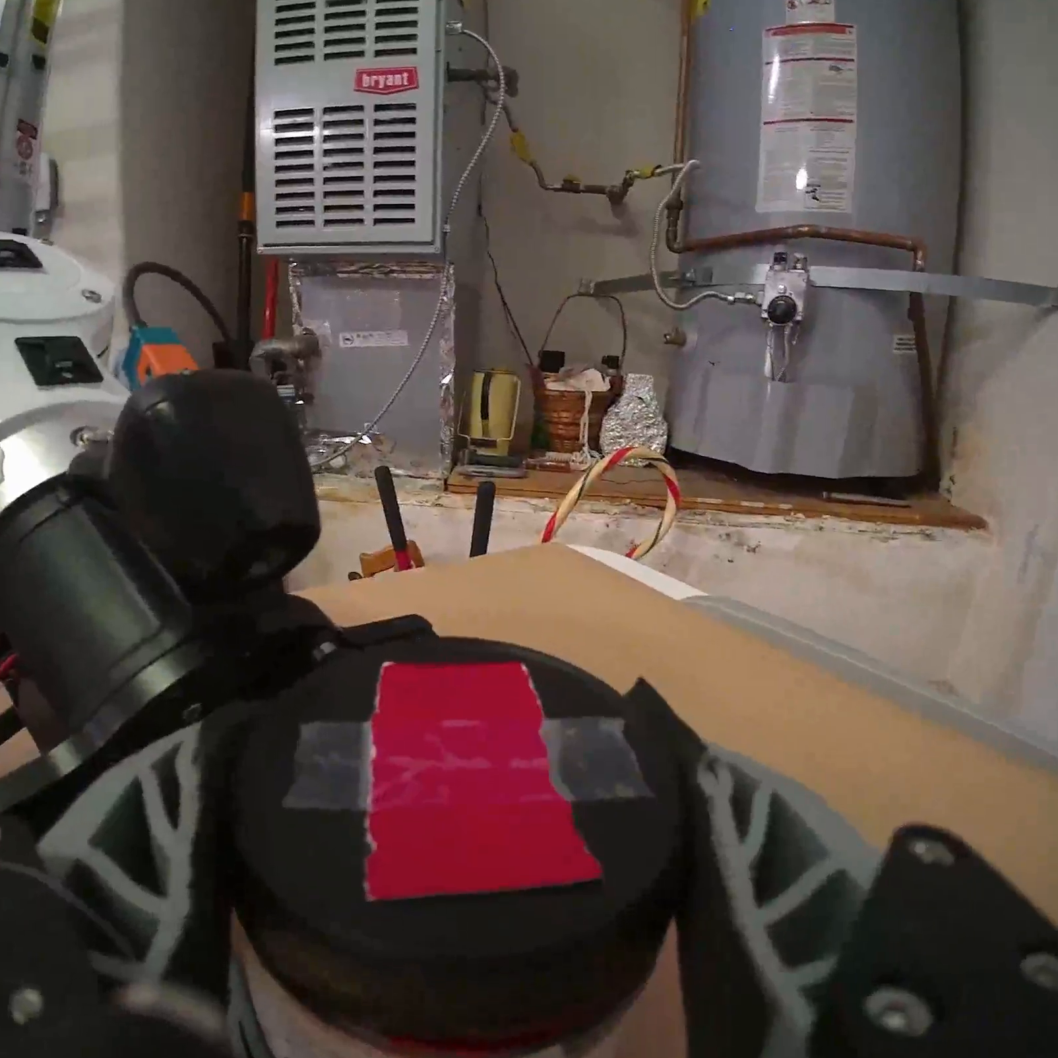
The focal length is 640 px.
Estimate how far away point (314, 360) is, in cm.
141.5
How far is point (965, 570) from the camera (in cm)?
121.3
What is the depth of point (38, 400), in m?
0.15
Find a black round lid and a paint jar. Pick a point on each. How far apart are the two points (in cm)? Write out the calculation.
Black round lid: at (510, 964), depth ≈ 6.7 cm
Paint jar: at (440, 996), depth ≈ 6.8 cm
Offset across the image ≈ 0.9 cm
Depth offset = 6.8 - 6.7 = 0.1 cm
Straight-line distance = √(offset across the image² + depth offset²) = √(0.9² + 0.1²) = 0.9 cm
